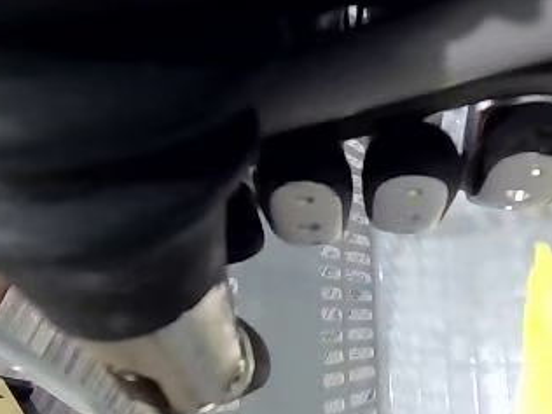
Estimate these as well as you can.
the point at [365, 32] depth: 0.07m.
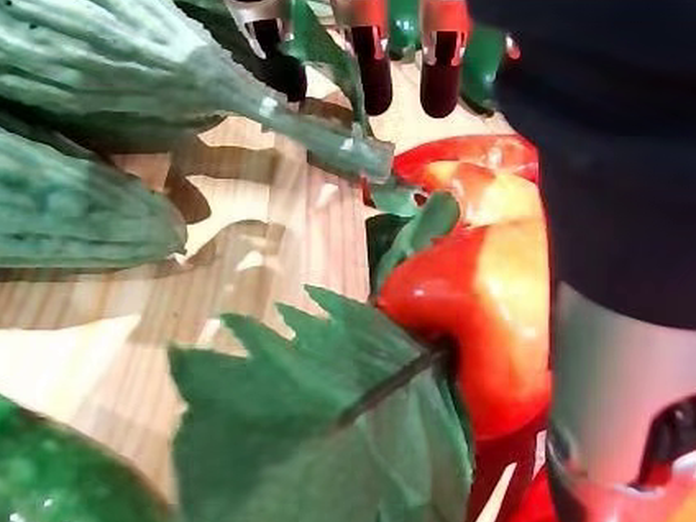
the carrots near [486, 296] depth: 0.10m.
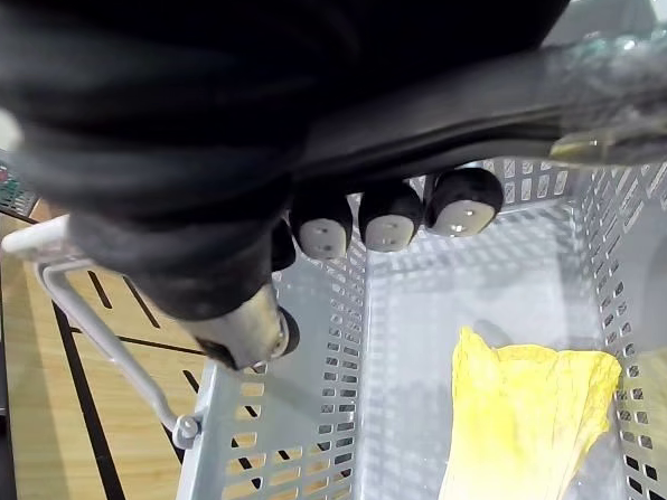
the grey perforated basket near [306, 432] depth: 0.25m.
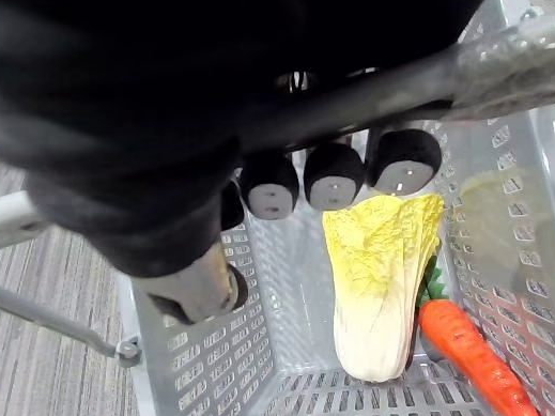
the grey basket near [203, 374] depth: 0.25m.
